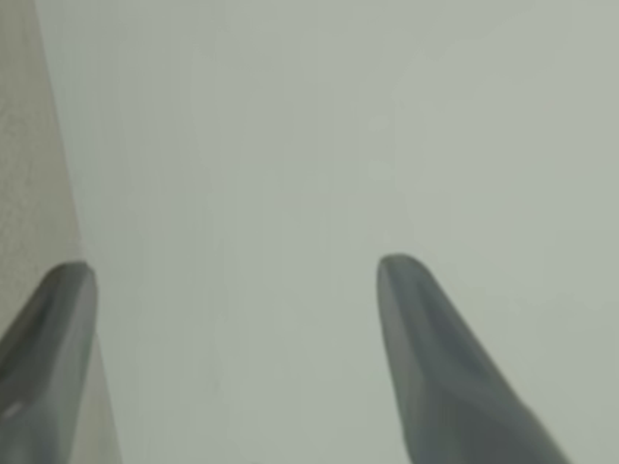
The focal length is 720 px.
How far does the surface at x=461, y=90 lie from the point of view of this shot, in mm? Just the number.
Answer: 629
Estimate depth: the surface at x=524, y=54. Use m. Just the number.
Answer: 0.614
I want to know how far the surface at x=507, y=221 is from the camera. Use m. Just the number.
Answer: 0.707
